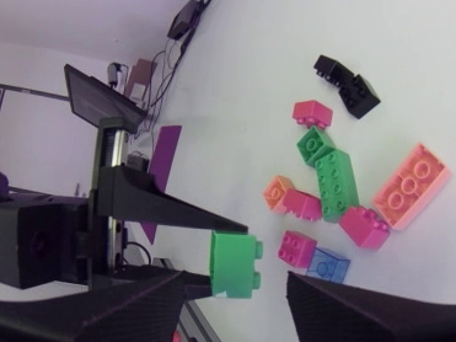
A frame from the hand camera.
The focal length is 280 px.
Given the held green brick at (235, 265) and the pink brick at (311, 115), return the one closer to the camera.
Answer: The held green brick.
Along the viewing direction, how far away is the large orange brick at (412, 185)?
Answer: 18 cm.
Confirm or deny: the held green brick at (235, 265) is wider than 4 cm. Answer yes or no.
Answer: No.
